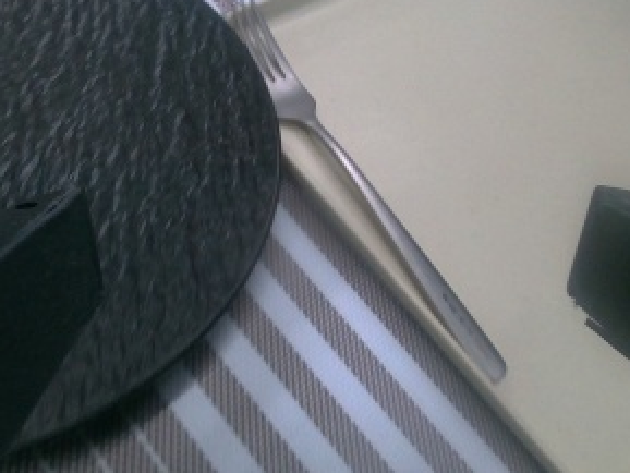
Depth check: which is nearer the camera, the tray at 550,116 or the plate at 64,116? Tell me briefly. Should be the plate.
what depth is the point at 275,269 at
[centimetres] Tell me briefly. Approximately 18.3 centimetres.
Which would the camera see as farther away: the fork at 408,247 or the point at 73,354? Tell me briefly. The more distant is the fork at 408,247.
Work out how far the point at 559,395 is from the camera's viewpoint. [centimetres] Tell me briefly. Close to 18.8 centimetres.
